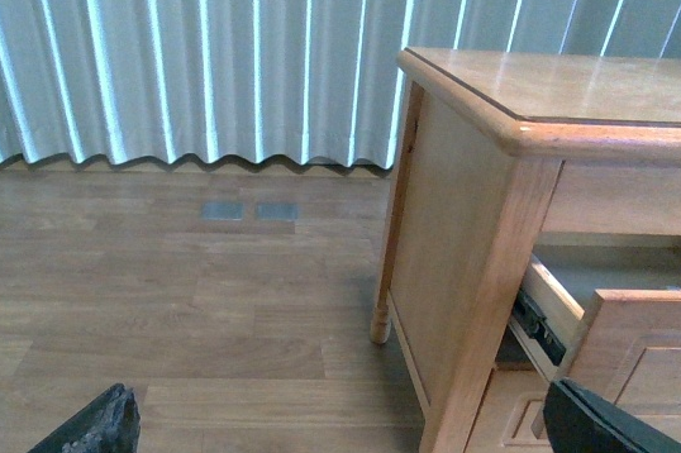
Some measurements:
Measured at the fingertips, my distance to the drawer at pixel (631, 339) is 35.1 centimetres.
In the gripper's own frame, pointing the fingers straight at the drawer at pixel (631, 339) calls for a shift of 23.7 centimetres right and 13.7 centimetres down.
